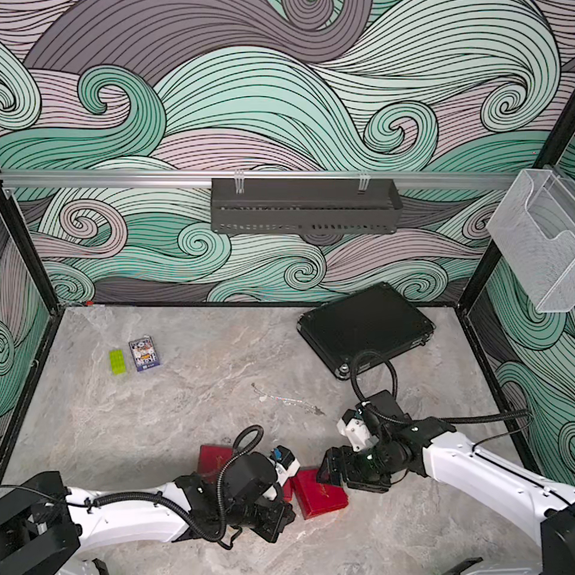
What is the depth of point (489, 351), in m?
1.18
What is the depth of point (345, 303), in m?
1.17
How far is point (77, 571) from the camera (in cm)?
58.2
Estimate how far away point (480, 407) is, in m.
1.03
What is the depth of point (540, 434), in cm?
97.8
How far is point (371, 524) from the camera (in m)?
0.85
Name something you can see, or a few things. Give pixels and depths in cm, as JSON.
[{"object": "small card pack", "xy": [144, 353], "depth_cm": 110.4}, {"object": "black flat case", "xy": [363, 324], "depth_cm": 112.2}, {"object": "green small block", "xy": [118, 363], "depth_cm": 108.7}]
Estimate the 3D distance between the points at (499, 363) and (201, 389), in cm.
77.6
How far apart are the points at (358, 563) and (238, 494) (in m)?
0.34
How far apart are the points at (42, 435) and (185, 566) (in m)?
0.44
